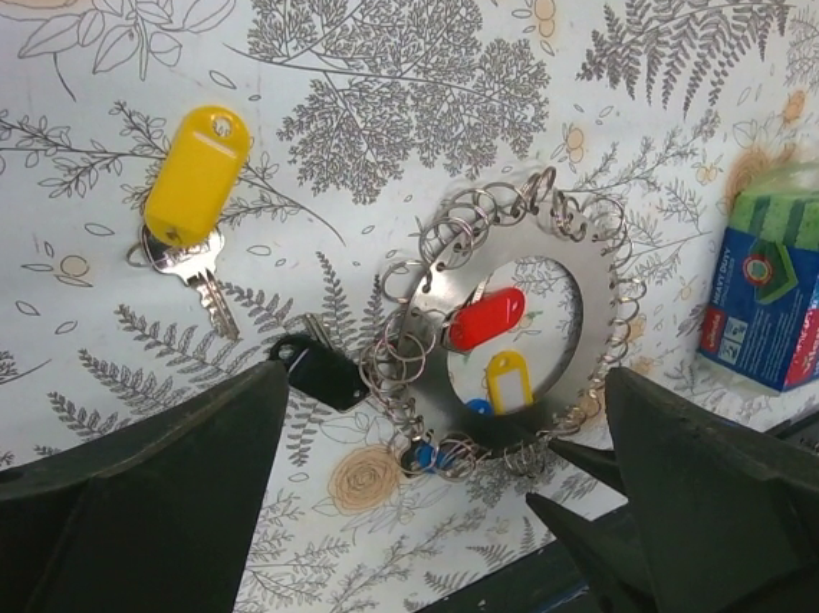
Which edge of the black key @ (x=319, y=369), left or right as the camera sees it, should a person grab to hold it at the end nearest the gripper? right
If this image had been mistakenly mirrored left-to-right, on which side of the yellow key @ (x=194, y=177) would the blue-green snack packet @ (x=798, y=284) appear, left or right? left
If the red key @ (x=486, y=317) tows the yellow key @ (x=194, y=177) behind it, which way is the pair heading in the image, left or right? right
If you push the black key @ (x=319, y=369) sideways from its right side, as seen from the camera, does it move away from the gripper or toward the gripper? away from the gripper
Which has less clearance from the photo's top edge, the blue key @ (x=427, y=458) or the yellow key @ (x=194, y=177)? the yellow key
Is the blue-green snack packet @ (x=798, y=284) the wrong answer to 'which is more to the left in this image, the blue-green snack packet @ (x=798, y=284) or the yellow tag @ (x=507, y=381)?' yes
